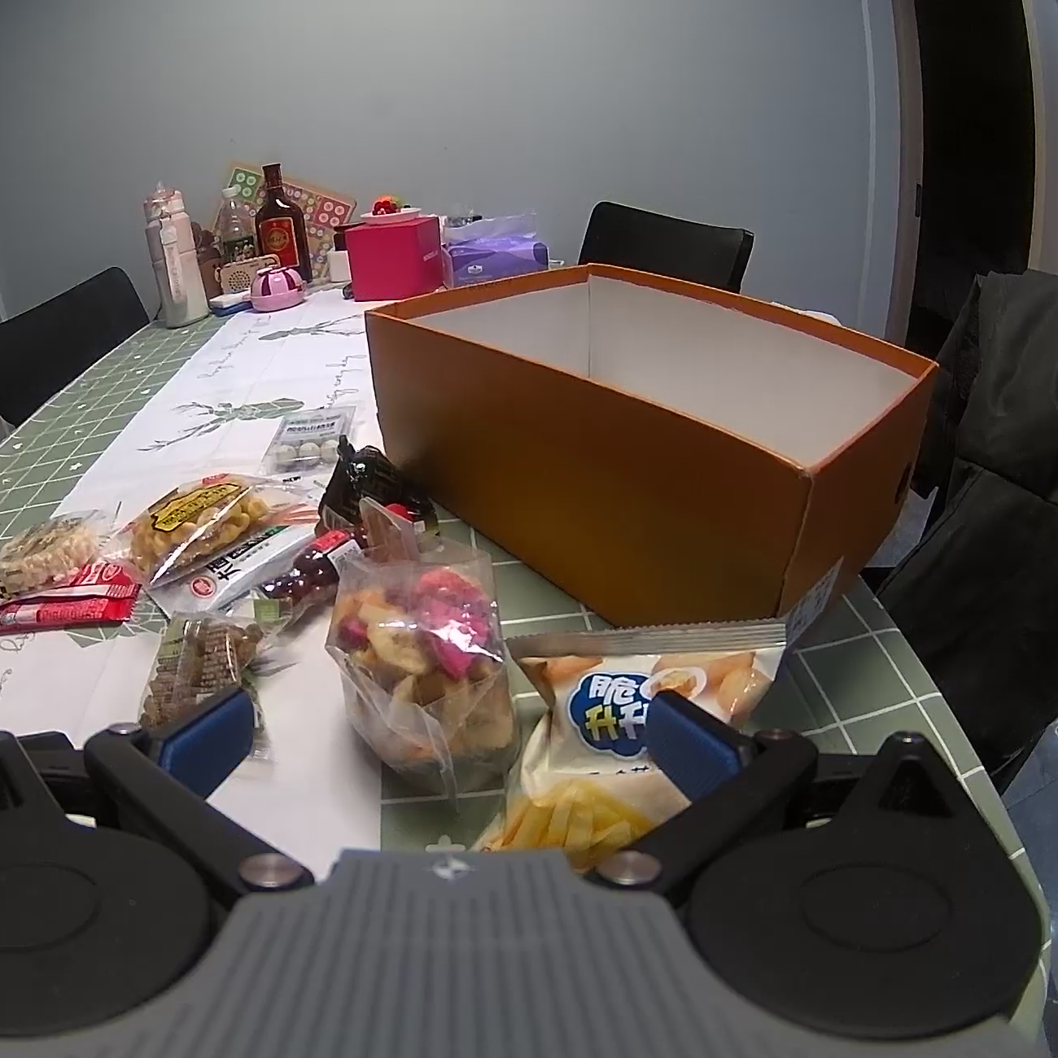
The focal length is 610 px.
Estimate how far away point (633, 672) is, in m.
0.204
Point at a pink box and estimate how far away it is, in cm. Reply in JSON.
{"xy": [395, 262], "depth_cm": 83.2}
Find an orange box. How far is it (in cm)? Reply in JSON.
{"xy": [680, 449], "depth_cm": 21.0}
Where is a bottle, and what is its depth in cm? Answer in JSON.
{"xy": [282, 233], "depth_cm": 102.0}
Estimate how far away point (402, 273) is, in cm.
84.0
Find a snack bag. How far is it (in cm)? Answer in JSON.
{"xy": [413, 640], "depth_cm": 20.8}
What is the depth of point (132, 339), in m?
0.900
